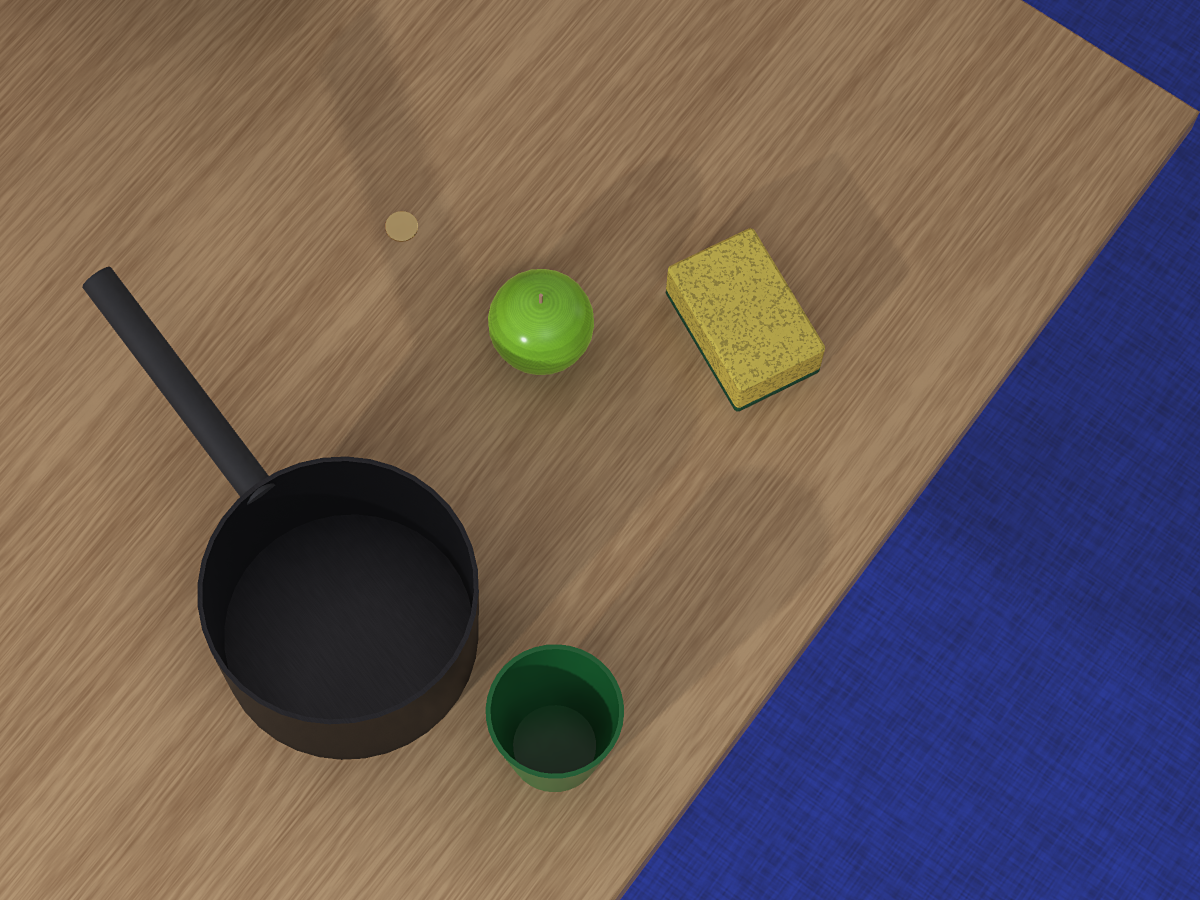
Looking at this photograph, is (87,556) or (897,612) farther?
(897,612)

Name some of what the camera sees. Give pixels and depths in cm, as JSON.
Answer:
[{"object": "sponge", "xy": [744, 319], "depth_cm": 170.2}, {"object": "pot", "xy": [321, 578], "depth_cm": 167.1}]

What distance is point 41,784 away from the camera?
1623 mm

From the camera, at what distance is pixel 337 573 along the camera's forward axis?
1.672m

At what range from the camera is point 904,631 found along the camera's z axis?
8.117 feet

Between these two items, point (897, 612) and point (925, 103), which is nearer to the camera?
point (925, 103)

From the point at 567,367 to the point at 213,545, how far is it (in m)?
0.271

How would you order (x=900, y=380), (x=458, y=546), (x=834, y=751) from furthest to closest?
(x=834, y=751) > (x=900, y=380) > (x=458, y=546)

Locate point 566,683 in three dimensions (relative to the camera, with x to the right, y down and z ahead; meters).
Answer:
(-0.021, 0.145, 1.613)

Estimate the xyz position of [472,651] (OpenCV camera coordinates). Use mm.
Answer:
(-79, 125, 1618)

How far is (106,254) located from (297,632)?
0.301 meters

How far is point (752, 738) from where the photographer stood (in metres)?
2.434

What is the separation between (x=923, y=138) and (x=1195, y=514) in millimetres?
853

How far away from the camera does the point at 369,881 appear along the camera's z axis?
1605 mm

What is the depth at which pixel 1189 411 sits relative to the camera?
2560mm

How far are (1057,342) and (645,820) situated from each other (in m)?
1.105

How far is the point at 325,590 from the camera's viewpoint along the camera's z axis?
5.472ft

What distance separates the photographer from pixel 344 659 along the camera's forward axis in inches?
65.02
